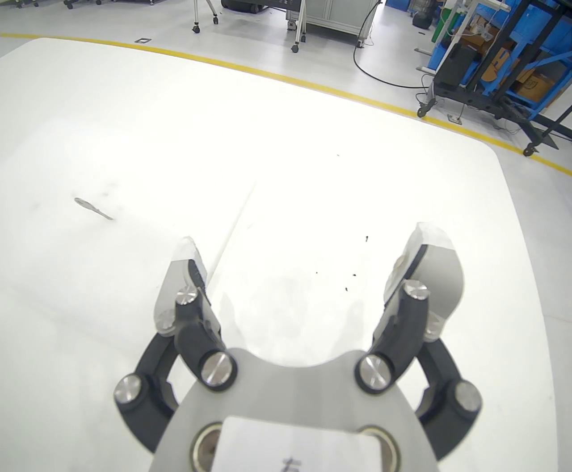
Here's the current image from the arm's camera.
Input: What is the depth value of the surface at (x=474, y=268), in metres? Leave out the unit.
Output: 0.24
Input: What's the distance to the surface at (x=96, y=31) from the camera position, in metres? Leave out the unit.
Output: 2.07
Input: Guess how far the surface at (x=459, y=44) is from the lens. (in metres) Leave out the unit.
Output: 1.47
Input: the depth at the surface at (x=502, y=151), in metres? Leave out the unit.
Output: 1.60
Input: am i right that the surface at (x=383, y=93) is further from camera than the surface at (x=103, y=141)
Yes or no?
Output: yes
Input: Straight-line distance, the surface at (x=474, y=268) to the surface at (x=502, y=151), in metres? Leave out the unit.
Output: 2.16
